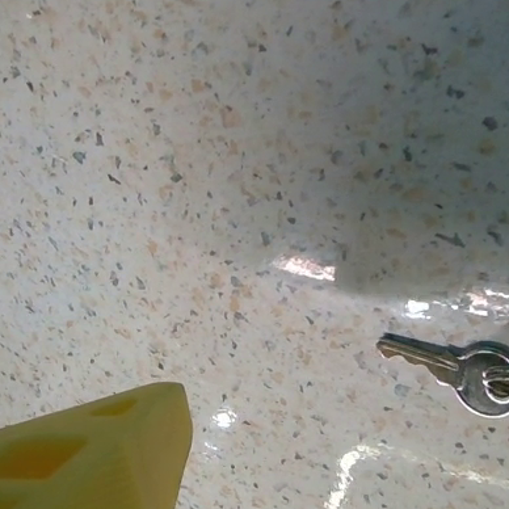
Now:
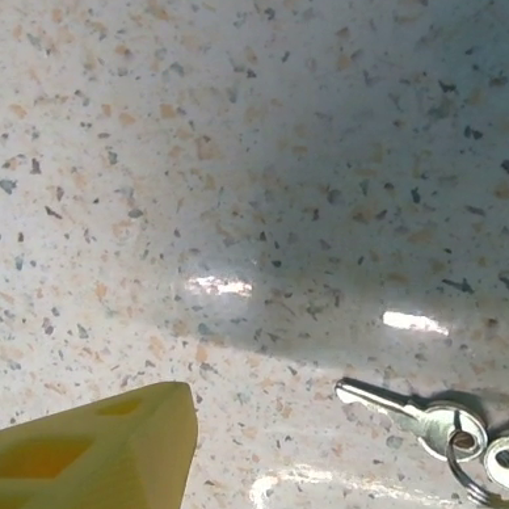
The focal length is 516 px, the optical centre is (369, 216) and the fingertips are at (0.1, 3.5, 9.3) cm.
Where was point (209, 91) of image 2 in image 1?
[229, 65]
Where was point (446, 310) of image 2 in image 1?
[441, 263]
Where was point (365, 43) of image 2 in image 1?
[355, 14]
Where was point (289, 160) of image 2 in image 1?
[297, 125]
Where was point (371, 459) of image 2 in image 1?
[382, 405]
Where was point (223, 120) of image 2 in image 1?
[241, 91]
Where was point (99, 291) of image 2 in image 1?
[151, 248]
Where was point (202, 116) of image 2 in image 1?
[224, 88]
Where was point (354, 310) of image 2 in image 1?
[359, 263]
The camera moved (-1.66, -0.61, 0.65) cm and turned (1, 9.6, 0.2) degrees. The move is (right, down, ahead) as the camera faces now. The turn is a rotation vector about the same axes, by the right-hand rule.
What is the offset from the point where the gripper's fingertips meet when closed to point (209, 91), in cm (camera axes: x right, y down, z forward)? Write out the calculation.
Match in image 1: (229, 65)
Lens distortion: small
With the camera's turn undone = (229, 65) rotated by (-1, -9.6, -0.2) degrees = (131, 66)
Parallax in x = 131 - 209 = -78 px
Pixels from centre = 131 - 369 = -238 px
Depth = (focal length * move right - pixels from centre * move ahead) / parallax = (516 * (-1.66) - (-238) * 0.65) / (-78) = (-856.56 - (-154.7)) / (-78) = -701.86 / (-78) = 9.0 cm
Right of the camera = (x - centre x) * depth / focal length = (209 - 369) * 9.0 / 516 = -2.8 cm
Down from the camera = (y - centre y) * depth / focal length = (91 - 216) * 9.0 / 516 = -2.2 cm
From the fingertips = (right, down, depth) - fingertips = (-2.8, -2.2, 9.0) - (0.1, 3.5, 9.3) = (-2.9, -5.7, -0.3) cm
Between the fingers? no
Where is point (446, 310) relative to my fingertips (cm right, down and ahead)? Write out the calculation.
Match in image 1: (441, 263)
Lens distortion: small
With the camera's turn undone = (441, 263) rotated by (-1, -9.6, -0.2) degrees = (354, 272)
Parallax in x = 354 - 446 = -92 px
Pixels from centre = 354 - 369 = -15 px
Depth = (focal length * move right - pixels from centre * move ahead) / parallax = (516 * (-1.66) - (-15) * 0.65) / (-92) = (-856.56 - (-9.75)) / (-92) = -846.81 / (-92) = 9.2 cm
Right of the camera = (x - centre x) * depth / focal length = (446 - 369) * 9.2 / 516 = 1.4 cm
Down from the camera = (y - centre y) * depth / focal length = (310 - 216) * 9.2 / 516 = 1.7 cm
From the fingertips = (right, down, depth) - fingertips = (1.4, 1.7, 9.2) - (0.1, 3.5, 9.3) = (1.3, -1.8, -0.1) cm
Between the fingers? maybe
